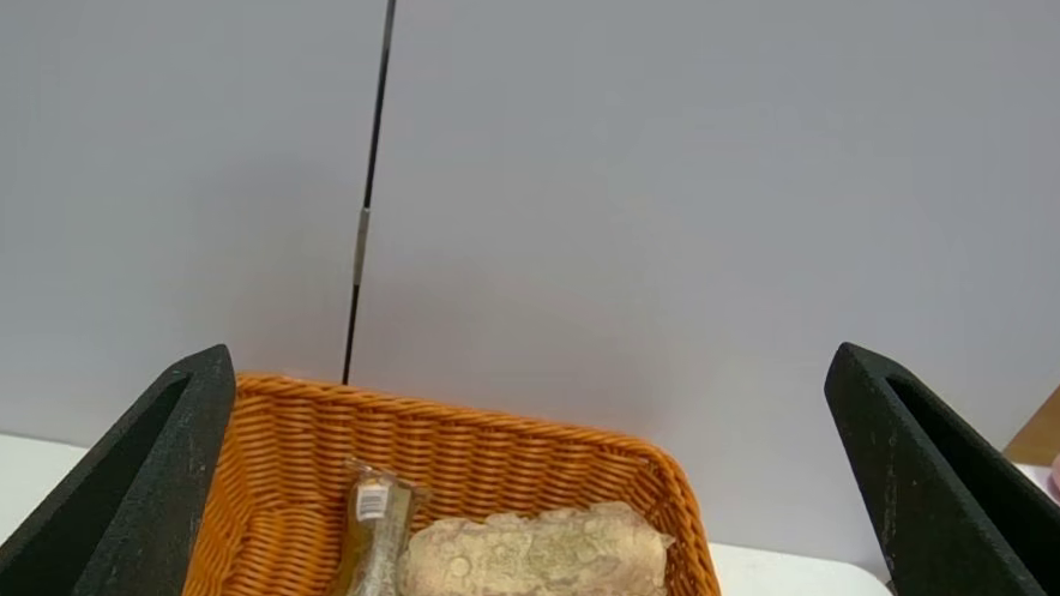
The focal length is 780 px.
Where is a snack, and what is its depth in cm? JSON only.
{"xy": [505, 576], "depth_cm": 42.4}
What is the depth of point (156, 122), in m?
0.375
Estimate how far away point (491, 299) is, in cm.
43.3
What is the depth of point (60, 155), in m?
0.387
